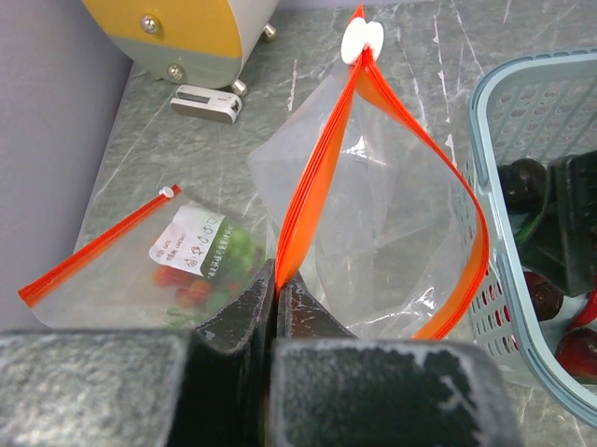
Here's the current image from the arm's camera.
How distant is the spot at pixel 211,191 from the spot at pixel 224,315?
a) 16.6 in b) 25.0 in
a)
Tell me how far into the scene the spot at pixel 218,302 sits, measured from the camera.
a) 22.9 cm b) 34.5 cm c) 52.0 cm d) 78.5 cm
b)
